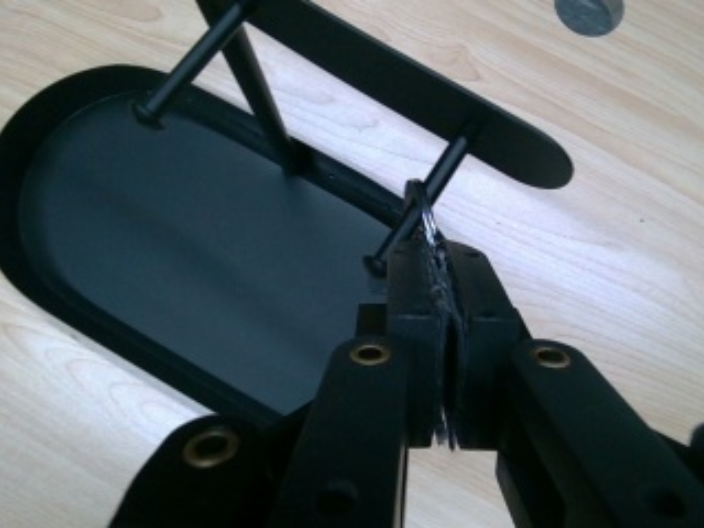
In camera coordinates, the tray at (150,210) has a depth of 12.3 in.
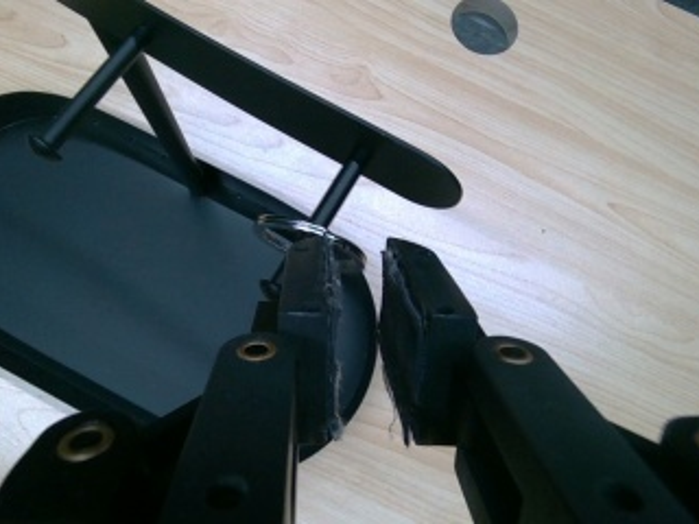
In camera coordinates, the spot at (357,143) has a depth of 4.4 in.
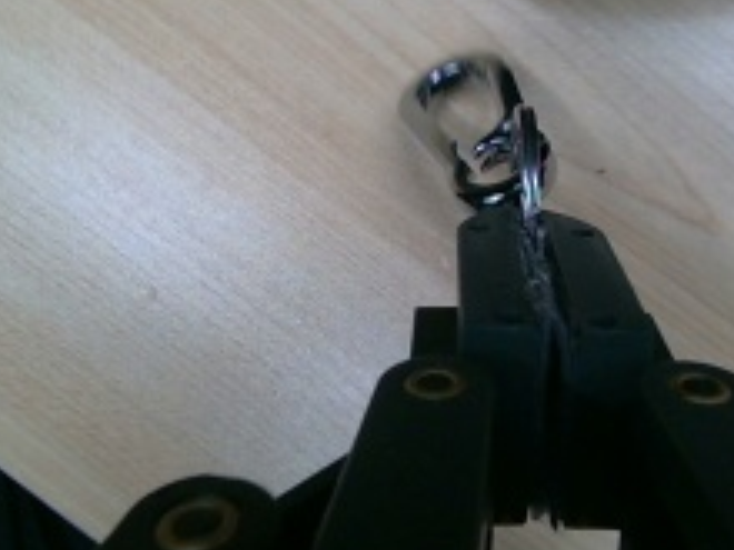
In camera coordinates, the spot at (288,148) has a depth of 6.2 in.
